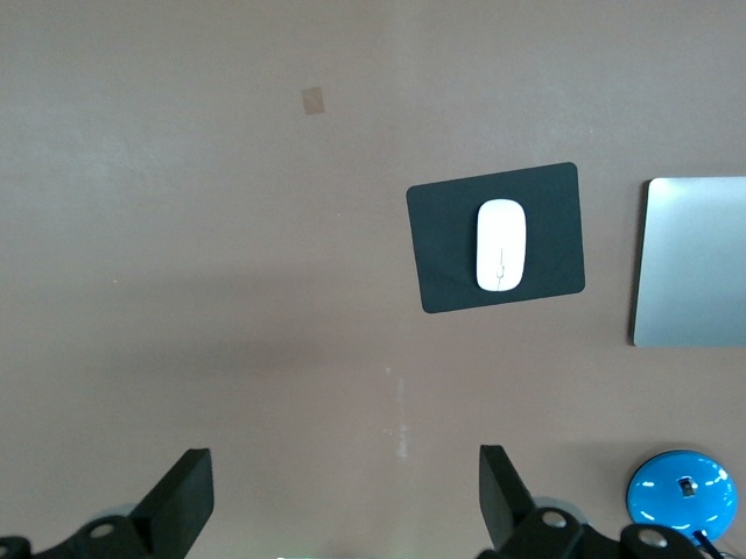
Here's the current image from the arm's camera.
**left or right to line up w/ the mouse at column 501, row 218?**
right

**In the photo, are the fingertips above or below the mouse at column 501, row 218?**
below

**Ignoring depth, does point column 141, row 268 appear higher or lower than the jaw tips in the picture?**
higher

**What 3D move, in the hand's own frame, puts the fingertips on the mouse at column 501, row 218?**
right: 6.3 inches / up: 4.3 inches / forward: 15.3 inches

